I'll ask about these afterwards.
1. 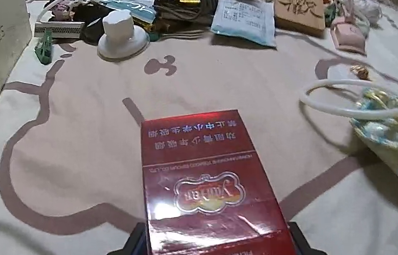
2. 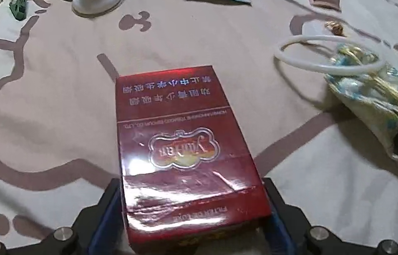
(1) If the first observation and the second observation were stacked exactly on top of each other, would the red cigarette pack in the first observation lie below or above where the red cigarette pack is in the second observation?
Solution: below
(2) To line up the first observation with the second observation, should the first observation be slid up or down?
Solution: up
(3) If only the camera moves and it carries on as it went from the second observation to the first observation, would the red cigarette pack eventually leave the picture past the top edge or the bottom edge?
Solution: the bottom edge
